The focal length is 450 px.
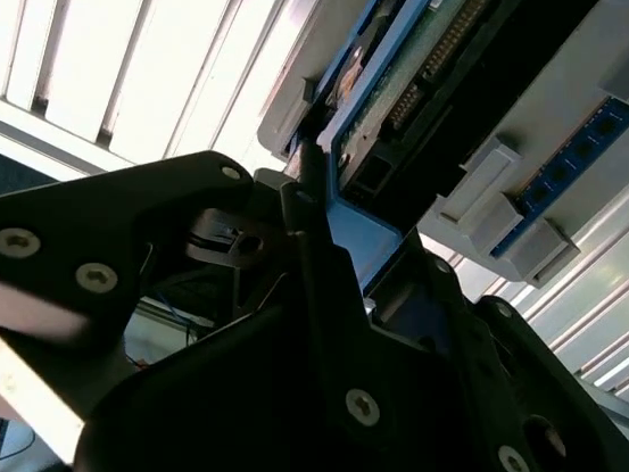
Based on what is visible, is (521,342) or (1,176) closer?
(521,342)

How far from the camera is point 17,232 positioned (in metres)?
0.07

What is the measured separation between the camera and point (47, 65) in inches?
9.71

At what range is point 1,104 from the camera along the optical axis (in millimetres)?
258

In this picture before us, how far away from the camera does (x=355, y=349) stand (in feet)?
0.24

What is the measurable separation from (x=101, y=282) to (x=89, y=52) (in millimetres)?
226

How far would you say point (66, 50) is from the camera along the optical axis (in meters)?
0.24

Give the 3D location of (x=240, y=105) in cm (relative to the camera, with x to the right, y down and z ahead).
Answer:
(-4.3, -7.5, 25.7)

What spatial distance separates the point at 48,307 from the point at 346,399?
0.04 meters

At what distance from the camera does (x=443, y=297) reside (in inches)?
4.24

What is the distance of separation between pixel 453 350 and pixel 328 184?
5.5 cm

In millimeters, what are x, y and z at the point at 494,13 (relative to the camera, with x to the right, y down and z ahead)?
(37, -45, 90)

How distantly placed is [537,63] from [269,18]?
0.17 meters

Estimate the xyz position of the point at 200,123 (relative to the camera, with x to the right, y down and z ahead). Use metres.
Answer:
(-0.067, -0.067, 0.263)

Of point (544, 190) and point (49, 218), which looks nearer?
point (49, 218)

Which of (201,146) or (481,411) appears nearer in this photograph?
(481,411)

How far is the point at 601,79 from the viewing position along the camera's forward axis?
0.772 ft

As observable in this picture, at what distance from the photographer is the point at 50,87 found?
25.4 centimetres

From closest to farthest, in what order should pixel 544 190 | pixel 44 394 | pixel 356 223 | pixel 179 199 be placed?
1. pixel 44 394
2. pixel 179 199
3. pixel 356 223
4. pixel 544 190

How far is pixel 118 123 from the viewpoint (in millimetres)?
264

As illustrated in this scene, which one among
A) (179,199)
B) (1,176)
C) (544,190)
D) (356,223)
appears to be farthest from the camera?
(1,176)

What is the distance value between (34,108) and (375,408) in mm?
282
